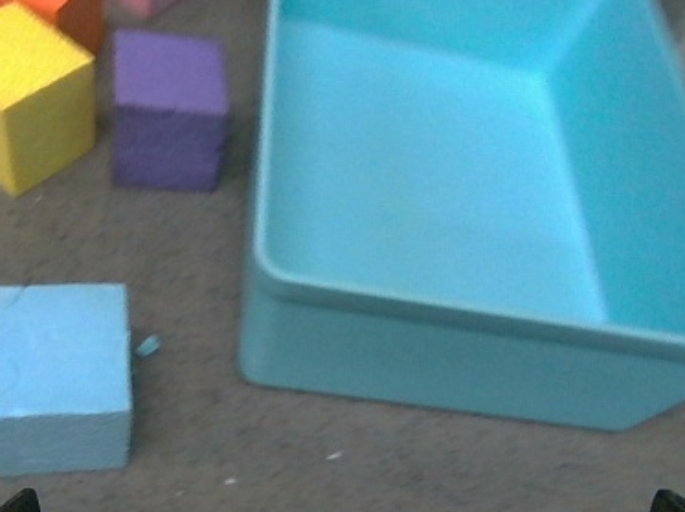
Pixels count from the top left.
Q: Keeping the yellow foam cube at x=10, y=81 where it is, which way must the turquoise plastic bin at x=500, y=226 be moved to reach it, right or left?
A: Left.
Q: When the yellow foam cube at x=10, y=81 is moved to the turquoise plastic bin at x=500, y=226, is the motion up or down in the image?
A: Down.
Q: Would the fingertips overshoot the level of the yellow foam cube at x=10, y=81 were the gripper moved 500 millimeters forward along its axis? Yes or no?
A: Yes.
